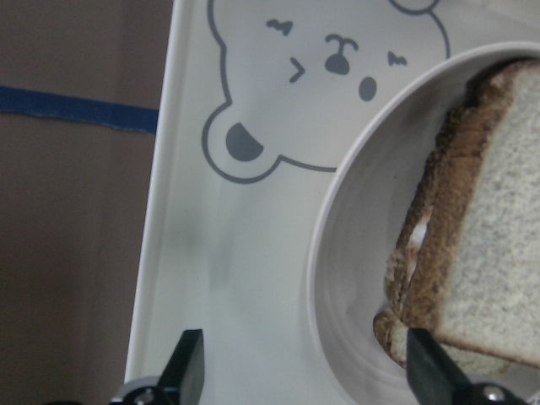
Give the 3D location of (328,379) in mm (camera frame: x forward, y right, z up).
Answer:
(210, 30, -94)

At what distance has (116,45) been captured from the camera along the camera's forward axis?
14.6 cm

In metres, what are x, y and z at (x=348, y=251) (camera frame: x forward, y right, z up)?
(0.196, 0.038, -0.024)

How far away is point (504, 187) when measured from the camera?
160 millimetres

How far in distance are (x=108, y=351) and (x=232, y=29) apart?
146mm

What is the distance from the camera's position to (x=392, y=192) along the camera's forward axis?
19.5 cm

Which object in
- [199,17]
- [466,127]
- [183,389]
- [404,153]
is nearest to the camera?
[183,389]

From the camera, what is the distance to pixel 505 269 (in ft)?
0.536

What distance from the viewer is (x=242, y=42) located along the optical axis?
158 millimetres

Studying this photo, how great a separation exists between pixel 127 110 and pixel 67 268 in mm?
69

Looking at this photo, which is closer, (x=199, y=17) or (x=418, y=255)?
(x=199, y=17)

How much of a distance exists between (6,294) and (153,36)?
11.6cm

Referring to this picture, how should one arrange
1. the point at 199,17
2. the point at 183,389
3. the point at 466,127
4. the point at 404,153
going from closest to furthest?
1. the point at 183,389
2. the point at 199,17
3. the point at 466,127
4. the point at 404,153

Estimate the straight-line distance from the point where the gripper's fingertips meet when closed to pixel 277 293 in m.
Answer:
0.034

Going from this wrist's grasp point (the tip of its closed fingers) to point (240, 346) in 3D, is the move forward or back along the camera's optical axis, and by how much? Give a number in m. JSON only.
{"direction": "forward", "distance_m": 0.029}

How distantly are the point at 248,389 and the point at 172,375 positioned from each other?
0.092 m

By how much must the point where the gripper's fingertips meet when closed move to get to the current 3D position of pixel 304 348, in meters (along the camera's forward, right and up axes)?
(0.041, 0.004, -0.017)

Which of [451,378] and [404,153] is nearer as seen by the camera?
[451,378]

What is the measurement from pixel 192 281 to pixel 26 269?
0.215 feet

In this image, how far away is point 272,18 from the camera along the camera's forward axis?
0.159 metres

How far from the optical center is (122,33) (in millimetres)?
146

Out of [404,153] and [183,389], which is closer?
[183,389]

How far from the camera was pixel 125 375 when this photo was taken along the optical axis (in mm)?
176

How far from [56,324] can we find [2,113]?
0.282 ft

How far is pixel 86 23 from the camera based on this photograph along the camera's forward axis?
0.465 feet

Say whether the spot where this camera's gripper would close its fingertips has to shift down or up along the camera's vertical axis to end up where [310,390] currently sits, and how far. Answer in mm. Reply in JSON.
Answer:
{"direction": "down", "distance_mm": 41}

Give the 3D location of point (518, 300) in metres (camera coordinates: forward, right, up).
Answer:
(0.164, 0.104, -0.041)
